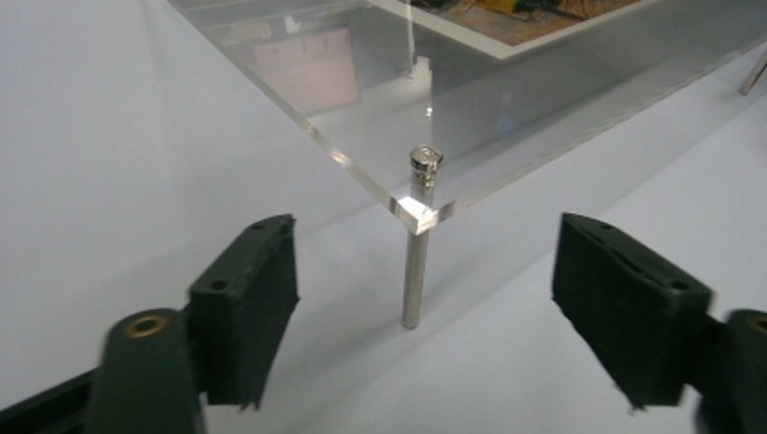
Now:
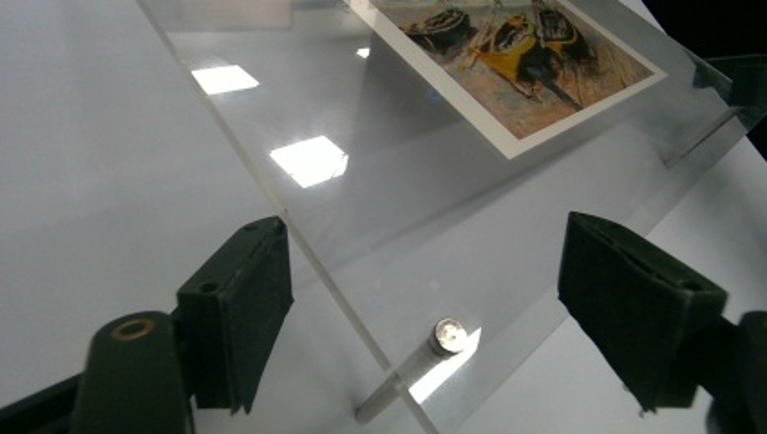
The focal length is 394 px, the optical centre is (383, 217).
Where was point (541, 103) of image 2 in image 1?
[540, 22]
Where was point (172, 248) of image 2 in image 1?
[234, 197]
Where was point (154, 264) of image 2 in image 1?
[221, 209]
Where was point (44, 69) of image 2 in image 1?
[143, 92]
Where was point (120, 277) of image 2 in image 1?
[196, 218]
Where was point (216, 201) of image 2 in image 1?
[266, 162]
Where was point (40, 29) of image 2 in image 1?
[141, 69]
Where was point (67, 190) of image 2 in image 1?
[159, 164]
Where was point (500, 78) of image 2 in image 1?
[495, 13]
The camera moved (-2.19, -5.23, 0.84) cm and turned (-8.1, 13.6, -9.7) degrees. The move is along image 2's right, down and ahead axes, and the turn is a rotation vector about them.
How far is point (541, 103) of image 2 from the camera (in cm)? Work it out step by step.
In image 1: (540, 22)
Lens distortion: small
With the camera's turn undone = (540, 22) rotated by (8.1, -13.6, 9.7) degrees = (482, -12)
Shift in y = -12 − 103 = -115 px
Pixels from centre = -12 − 217 = -229 px
Depth = (focal length × move down − pixels from centre × move ahead) / shift = (394 × (-5.23) − (-229) × 0.84) / (-115) = (-2060.62 − (-192.36)) / (-115) = -1868.26 / (-115) = 16.2 cm
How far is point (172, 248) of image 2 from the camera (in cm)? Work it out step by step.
In image 1: (234, 197)
Lens distortion: small
With the camera's turn undone = (234, 197) rotated by (8.1, -13.6, 9.7) degrees = (121, 96)
Shift in y = 96 − 248 = -152 px
Pixels from centre = 96 − 217 = -121 px
Depth = (focal length × move down − pixels from centre × move ahead) / shift = (394 × (-5.23) − (-121) × 0.84) / (-152) = (-2060.62 − (-101.64)) / (-152) = -1958.98 / (-152) = 12.9 cm
